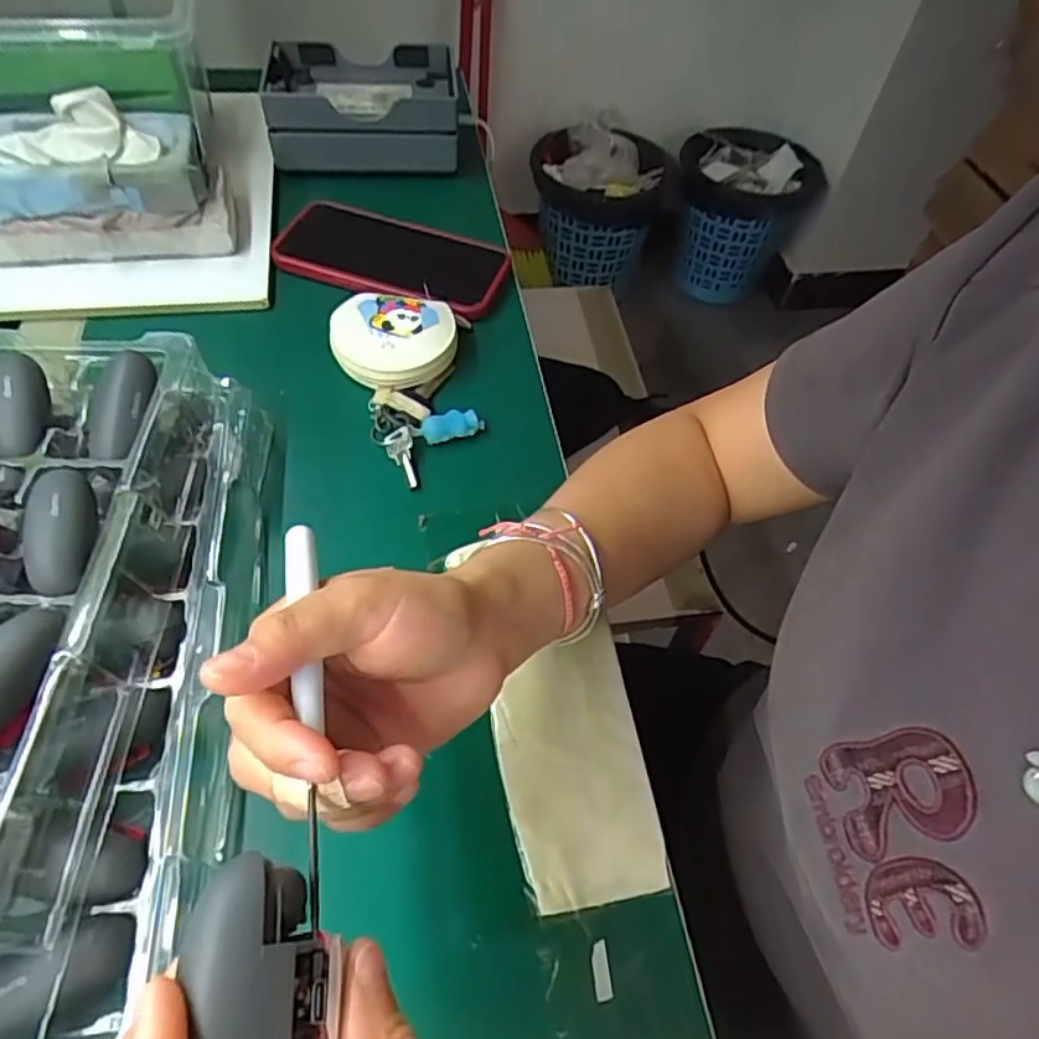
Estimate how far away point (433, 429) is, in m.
0.432
